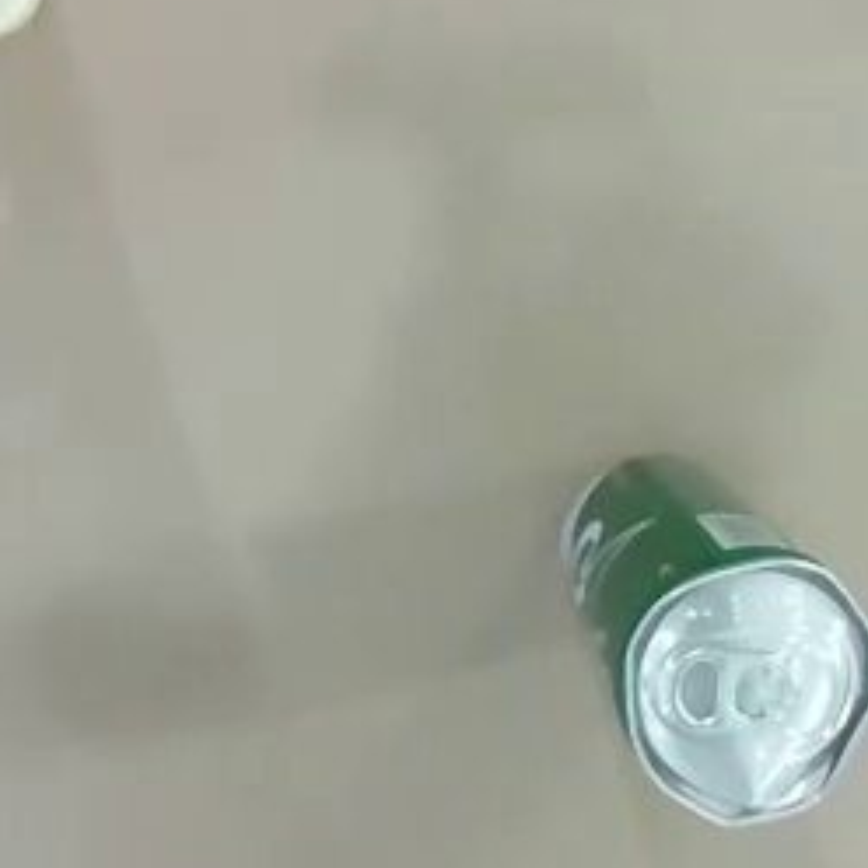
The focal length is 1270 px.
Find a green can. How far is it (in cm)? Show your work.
Position in the image: (726, 649)
Edges: (627, 741), (783, 539)
Size in pixels = √((783 - 627)² + (741 - 539)²) = 255 px
Actual size ≈ 4.8 cm
Depth = focal length · actual size / size in pixels = 1270 · 4.8 / 255 = 23.9 cm
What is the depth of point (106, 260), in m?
0.32
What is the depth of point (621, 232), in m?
0.33
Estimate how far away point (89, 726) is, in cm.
35.2
